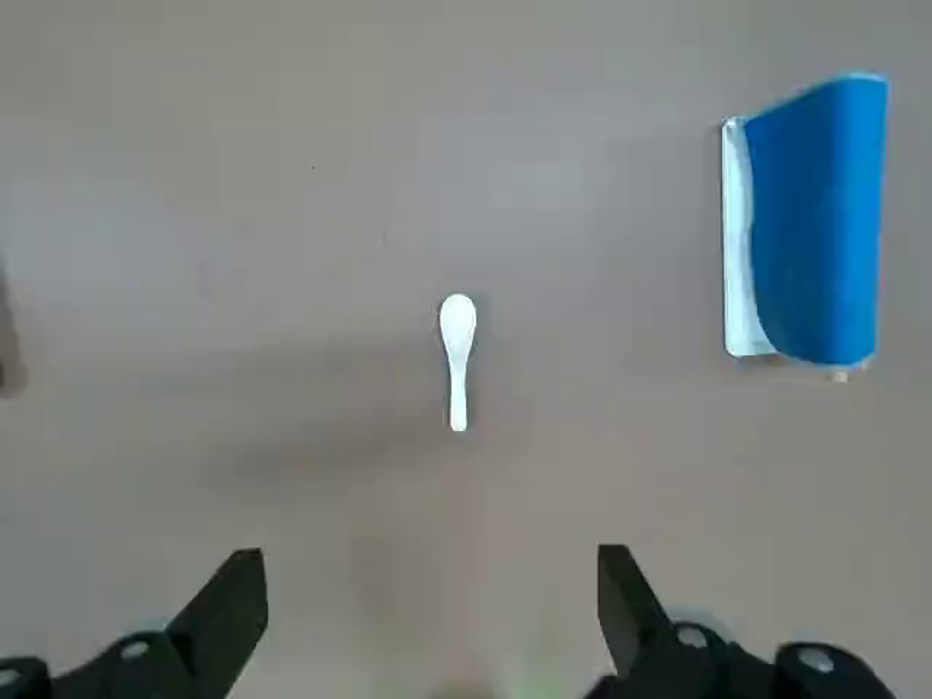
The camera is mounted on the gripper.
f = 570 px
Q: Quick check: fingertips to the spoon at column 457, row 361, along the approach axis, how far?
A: approximately 43 centimeters
